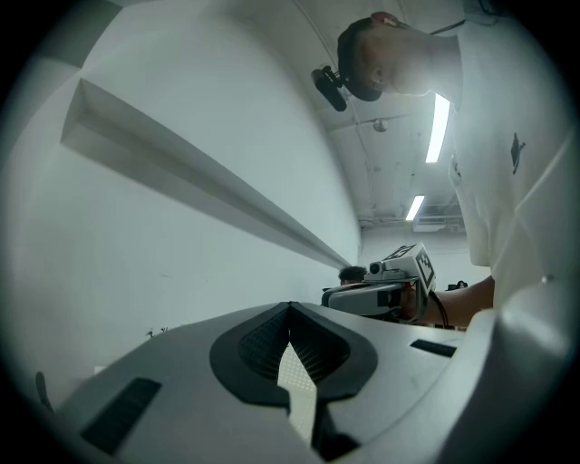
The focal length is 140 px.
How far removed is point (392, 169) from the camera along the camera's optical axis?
90.98 inches

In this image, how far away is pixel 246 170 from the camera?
0.557 meters

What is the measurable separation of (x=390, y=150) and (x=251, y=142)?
2.662 metres

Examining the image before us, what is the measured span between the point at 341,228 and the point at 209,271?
183.7cm

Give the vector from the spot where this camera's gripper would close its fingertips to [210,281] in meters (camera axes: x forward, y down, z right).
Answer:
(0.447, 0.168, -0.372)

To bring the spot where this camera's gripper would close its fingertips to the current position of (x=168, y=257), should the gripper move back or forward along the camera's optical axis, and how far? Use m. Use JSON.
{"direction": "forward", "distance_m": 0.305}

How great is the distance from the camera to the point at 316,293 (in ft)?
5.075

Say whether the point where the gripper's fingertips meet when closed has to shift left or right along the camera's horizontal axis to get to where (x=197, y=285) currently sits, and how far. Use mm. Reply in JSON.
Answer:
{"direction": "left", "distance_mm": 407}

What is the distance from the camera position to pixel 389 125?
5.048 ft

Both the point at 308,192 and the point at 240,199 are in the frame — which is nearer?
the point at 240,199

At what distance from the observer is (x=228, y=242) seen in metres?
0.656

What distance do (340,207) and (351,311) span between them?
206.3cm

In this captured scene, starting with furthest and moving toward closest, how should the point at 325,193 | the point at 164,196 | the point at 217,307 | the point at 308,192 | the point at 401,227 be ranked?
the point at 401,227
the point at 325,193
the point at 308,192
the point at 217,307
the point at 164,196

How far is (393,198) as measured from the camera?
9.957 feet

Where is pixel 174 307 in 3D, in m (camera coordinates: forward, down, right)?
(0.405, 0.296, -0.458)

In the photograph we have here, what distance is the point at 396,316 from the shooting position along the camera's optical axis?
5.71 inches

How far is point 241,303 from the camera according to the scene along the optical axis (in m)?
0.686

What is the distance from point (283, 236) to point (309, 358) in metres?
0.977

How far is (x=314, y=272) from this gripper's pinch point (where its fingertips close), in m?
1.497

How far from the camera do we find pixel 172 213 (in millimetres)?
437

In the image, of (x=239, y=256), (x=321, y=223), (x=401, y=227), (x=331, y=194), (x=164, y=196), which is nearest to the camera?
(x=164, y=196)

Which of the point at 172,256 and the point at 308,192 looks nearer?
the point at 172,256

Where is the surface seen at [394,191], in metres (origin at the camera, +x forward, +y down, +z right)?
(2.826, -1.021, 2.566)

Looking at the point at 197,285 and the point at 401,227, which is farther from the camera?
the point at 401,227

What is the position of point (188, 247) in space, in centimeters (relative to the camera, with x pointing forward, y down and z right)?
(48.5, 6.1, -42.0)

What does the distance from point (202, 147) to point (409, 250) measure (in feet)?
2.070

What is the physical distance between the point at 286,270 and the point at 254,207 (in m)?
0.555
